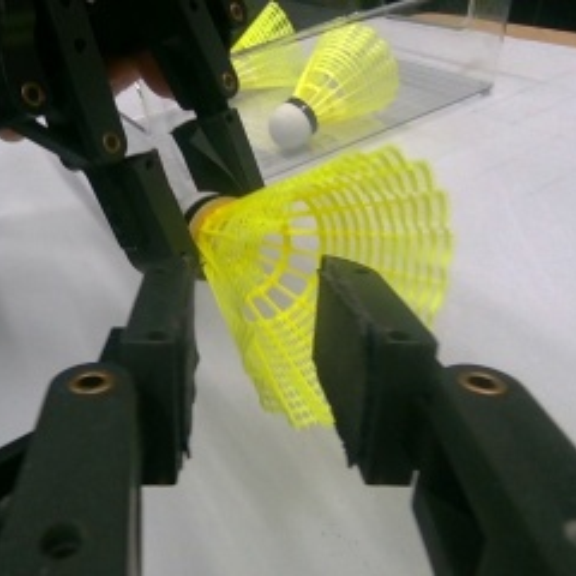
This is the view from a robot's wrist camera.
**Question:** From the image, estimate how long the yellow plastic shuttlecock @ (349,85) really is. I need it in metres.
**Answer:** about 0.069 m

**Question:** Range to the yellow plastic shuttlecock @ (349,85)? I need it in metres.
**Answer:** about 0.300 m

